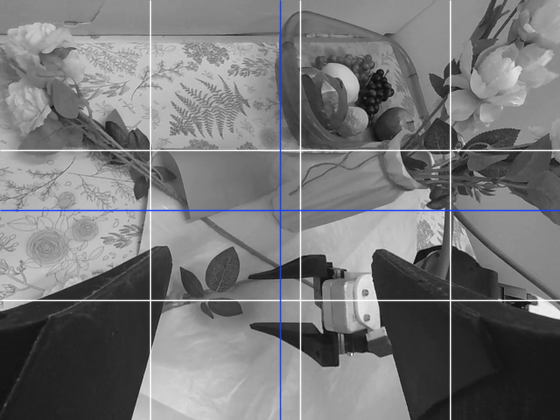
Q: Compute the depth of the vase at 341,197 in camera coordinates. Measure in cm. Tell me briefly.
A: Somewhere near 43.9cm.
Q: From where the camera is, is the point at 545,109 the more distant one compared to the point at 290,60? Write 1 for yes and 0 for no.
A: 1
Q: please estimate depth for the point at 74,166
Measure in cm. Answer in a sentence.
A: I'd estimate 40.8cm.
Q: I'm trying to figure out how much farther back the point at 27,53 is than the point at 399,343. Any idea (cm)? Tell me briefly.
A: 23.4cm behind.
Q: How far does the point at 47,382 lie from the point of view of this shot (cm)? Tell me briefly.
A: Roughly 6.9cm from the viewpoint.
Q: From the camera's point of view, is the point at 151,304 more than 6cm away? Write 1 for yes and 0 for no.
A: 1
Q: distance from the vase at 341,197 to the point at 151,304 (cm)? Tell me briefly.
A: Somewhere around 34.4cm.
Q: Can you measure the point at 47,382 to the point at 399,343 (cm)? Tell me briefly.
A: Around 10.2cm.
